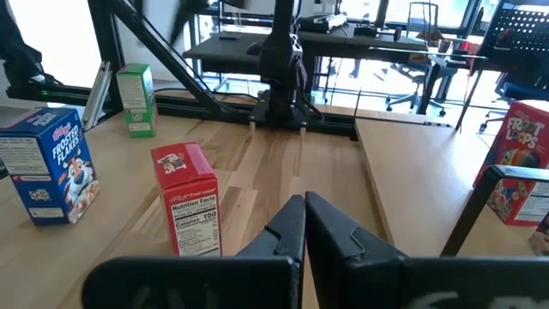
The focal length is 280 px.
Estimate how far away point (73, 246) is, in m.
0.30
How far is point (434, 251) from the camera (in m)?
0.27
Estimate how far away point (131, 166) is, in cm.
44.1
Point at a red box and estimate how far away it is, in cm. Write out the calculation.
Location: (185, 176)
Edge pixels: (164, 206), (218, 195)
Span in the image = √((218 − 164)² + (206 − 195)²) = 55 px
Real span ≈ 4.2 cm
Depth = focal length × real span ÷ span in the image = 280 × 4.2 ÷ 55 = 21.4 cm
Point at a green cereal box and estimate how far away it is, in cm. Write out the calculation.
Location: (134, 76)
Edge pixels: (122, 103), (154, 97)
Span in the image = √((154 − 122)² + (103 − 97)²) = 33 px
Real span ≈ 5.6 cm
Depth = focal length × real span ÷ span in the image = 280 × 5.6 ÷ 33 = 47.5 cm
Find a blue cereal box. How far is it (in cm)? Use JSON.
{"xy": [45, 151], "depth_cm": 27.5}
